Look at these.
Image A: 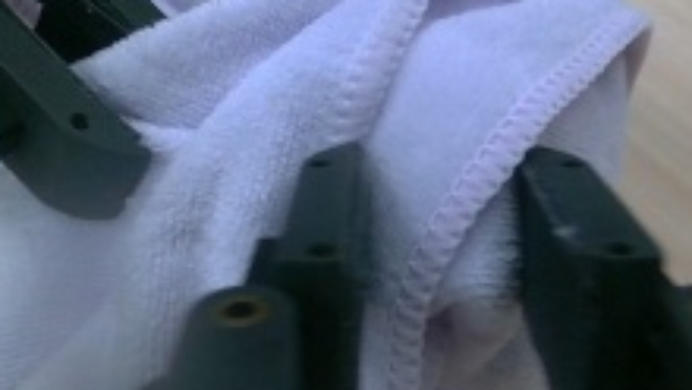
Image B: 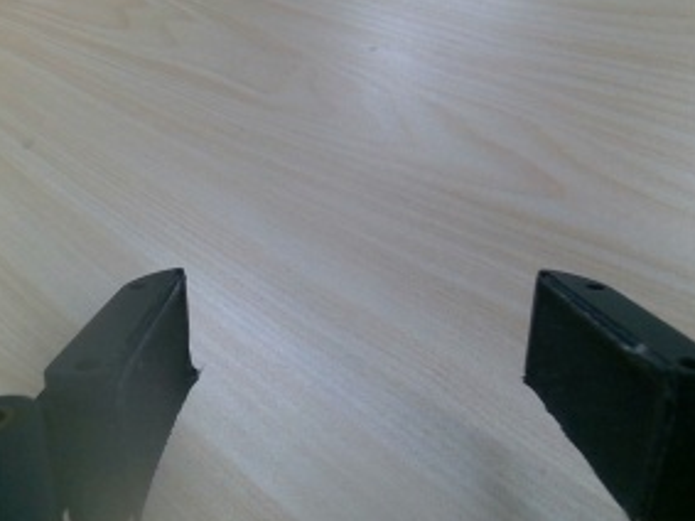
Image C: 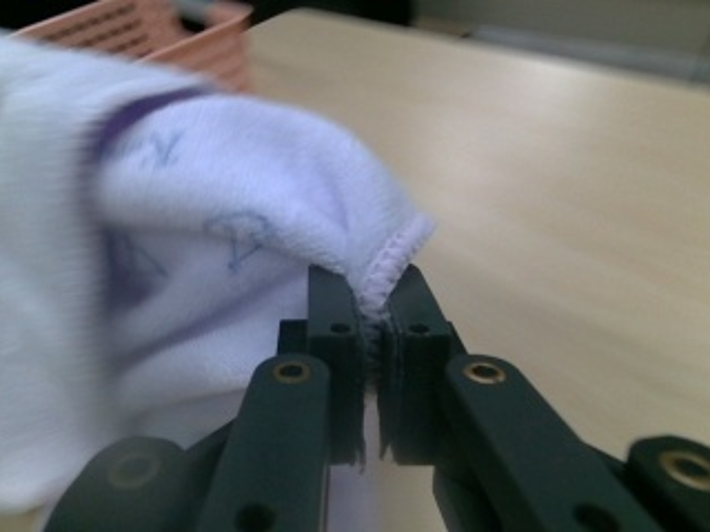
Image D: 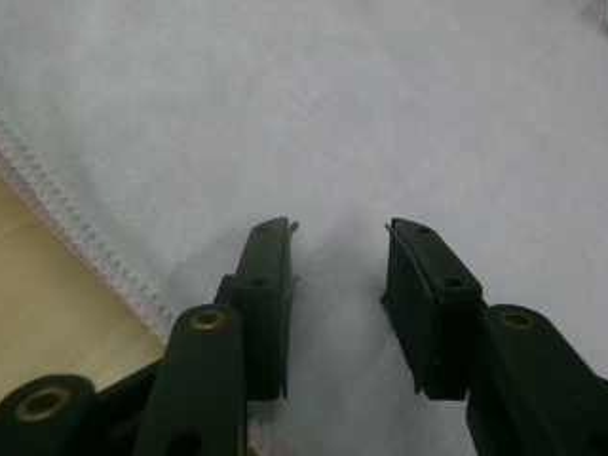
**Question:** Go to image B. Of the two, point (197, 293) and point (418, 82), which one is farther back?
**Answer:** point (418, 82)

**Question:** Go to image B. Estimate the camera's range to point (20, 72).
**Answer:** 26.8 cm

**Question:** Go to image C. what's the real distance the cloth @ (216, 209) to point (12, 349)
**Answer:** 8.2 cm

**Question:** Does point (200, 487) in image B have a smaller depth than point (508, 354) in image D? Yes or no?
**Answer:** no

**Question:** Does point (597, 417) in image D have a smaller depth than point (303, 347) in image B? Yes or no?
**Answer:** yes

